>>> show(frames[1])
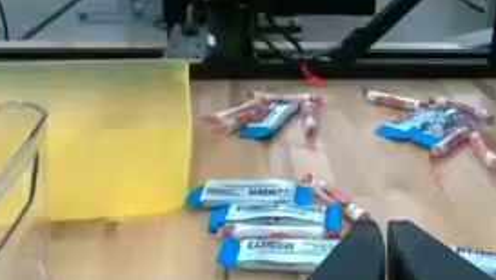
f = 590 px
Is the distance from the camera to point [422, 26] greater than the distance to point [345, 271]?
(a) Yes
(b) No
a
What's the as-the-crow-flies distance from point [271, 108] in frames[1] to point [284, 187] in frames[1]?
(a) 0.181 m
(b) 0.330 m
a
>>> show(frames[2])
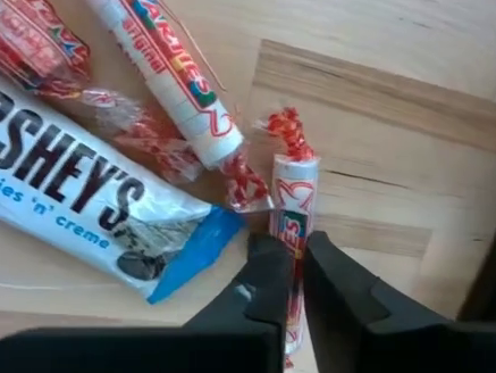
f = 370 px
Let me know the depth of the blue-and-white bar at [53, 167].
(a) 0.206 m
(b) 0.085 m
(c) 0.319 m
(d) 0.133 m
b
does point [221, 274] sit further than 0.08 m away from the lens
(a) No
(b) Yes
b
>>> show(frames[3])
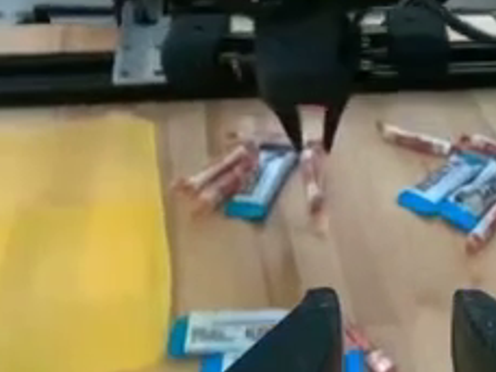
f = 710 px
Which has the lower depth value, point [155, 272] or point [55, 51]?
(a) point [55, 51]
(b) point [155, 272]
b
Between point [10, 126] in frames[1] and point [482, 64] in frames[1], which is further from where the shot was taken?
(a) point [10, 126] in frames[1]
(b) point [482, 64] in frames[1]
b
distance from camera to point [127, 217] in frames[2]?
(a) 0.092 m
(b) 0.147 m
a
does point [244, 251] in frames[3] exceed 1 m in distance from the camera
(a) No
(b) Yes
a
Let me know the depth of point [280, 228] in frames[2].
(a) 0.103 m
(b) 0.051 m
a
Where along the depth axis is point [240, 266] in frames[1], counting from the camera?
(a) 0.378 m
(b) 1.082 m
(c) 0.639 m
a
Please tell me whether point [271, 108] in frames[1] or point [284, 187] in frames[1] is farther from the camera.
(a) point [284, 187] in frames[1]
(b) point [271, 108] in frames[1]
b
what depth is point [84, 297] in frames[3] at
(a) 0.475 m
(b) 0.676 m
a
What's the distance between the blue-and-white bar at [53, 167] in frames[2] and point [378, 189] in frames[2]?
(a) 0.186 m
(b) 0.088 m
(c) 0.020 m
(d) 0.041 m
b
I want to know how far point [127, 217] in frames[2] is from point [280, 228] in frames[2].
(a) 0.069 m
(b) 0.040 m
b
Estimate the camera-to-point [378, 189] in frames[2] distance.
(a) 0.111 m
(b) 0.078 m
a
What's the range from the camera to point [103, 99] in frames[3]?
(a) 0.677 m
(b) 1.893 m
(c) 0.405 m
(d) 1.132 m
a
